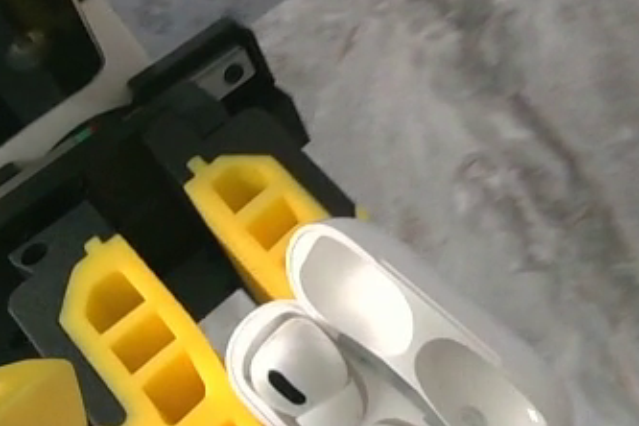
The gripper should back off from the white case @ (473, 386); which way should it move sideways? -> left
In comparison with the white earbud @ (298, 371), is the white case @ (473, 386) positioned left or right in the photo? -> right
